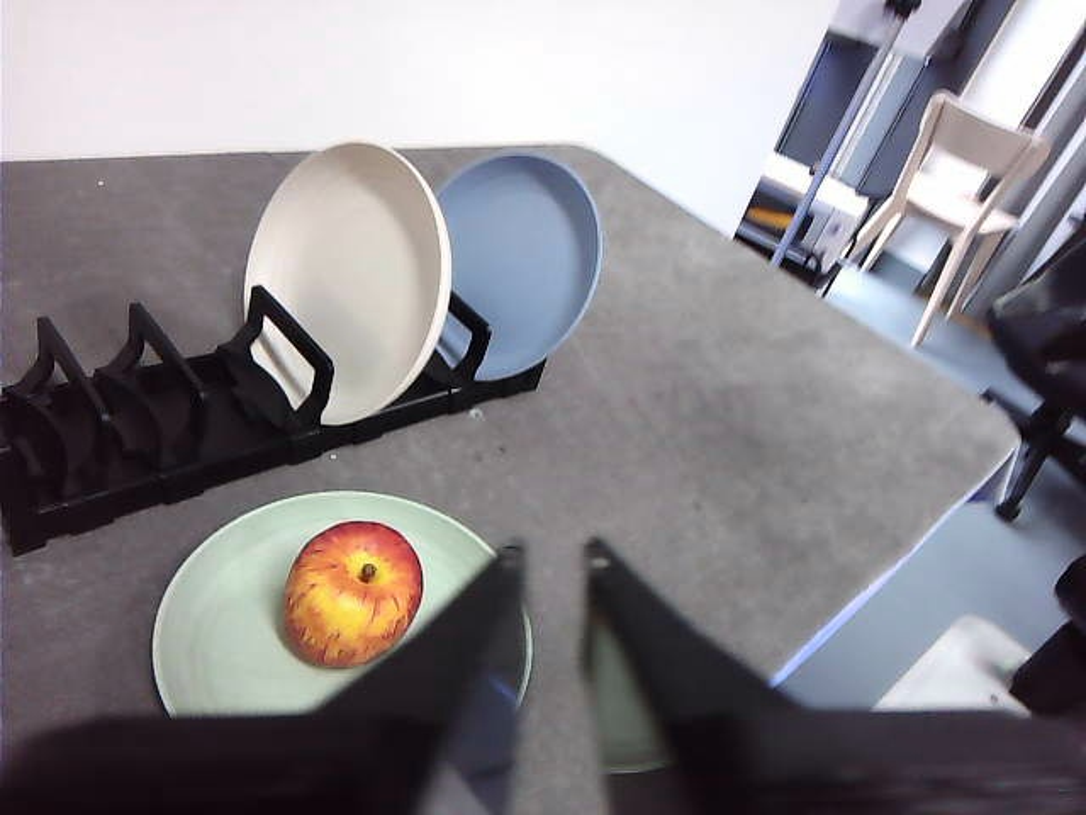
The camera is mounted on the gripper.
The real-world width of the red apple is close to 7 centimetres.
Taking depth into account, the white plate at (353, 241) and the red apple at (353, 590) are 28 centimetres apart.
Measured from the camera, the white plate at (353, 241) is 57 centimetres away.
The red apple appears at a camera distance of 39 centimetres.
